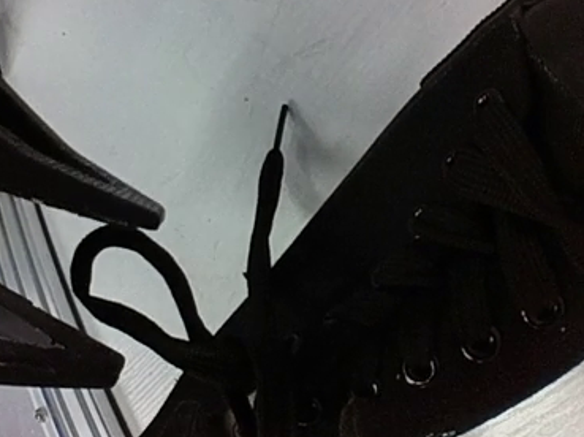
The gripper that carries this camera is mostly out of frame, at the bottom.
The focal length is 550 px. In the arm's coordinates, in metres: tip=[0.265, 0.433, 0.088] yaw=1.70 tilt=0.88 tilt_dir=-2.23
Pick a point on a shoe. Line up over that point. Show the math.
Shoe: pixel (583, 155)
Going straight down, the gripper lands at: (384, 371)
Gap right in the picture ≈ 0.046 m
Gap up in the picture ≈ 0.049 m
Picture right, in the arm's axes = (cos(yaw), sin(yaw)) = (cos(1.70), sin(1.70)) = (-0.129, 0.992)
Picture up, in the arm's axes = (-sin(yaw), cos(yaw)) = (-0.992, -0.129)
Move = gap right × picture right + gap up × picture up = 0.046 × (-0.129, 0.992) + 0.049 × (-0.992, -0.129) = (-0.055, 0.039) m
New position = tip + move = (0.265, 0.433) + (-0.055, 0.039) = (0.210, 0.472) m
Length of the move = √((-0.055)² + 0.039²) = 0.067 m
Lined up before moving (within 0.02 m)? 0.067 ≥ 0.02, so no
